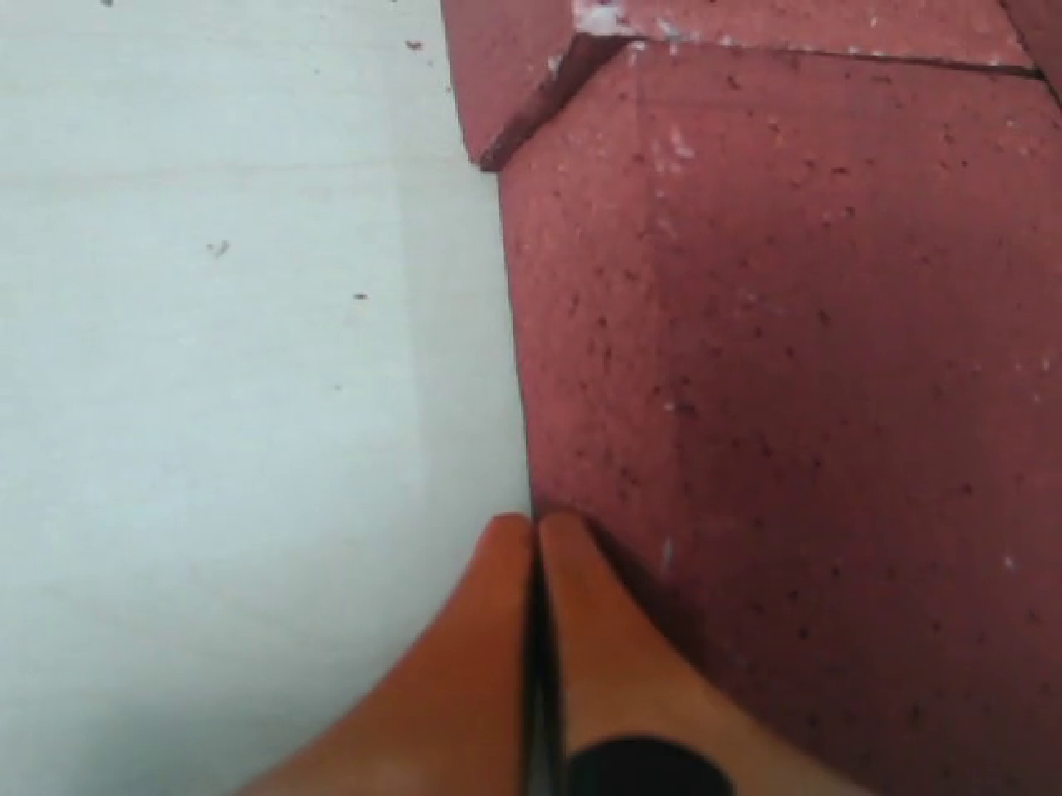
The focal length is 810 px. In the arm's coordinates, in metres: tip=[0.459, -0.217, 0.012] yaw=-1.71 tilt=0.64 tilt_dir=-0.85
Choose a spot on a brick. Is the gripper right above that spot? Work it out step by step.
Brick: at (787, 257)
Where the gripper would land: (540, 578)
Gap right in the image ~ 0.019 m
Gap up in the image ~ 0.043 m
Image right, in the arm's axes = (cos(yaw), sin(yaw)) = (cos(-1.71), sin(-1.71)) = (-0.139, -0.990)
Image up, in the arm's axes = (-sin(yaw), cos(yaw)) = (0.990, -0.139)
Move = gap right * image right + gap up * image up = 0.019 * (-0.139, -0.990) + 0.043 * (0.990, -0.139) = (0.040, -0.025) m
New position = tip + move = (0.459, -0.217) + (0.040, -0.025) = (0.499, -0.242) m
Length of the move = sqrt(0.040**2 + (-0.025)**2) = 0.047 m
Lined up (within 0.02 m)? 0.047 >= 0.02, so no
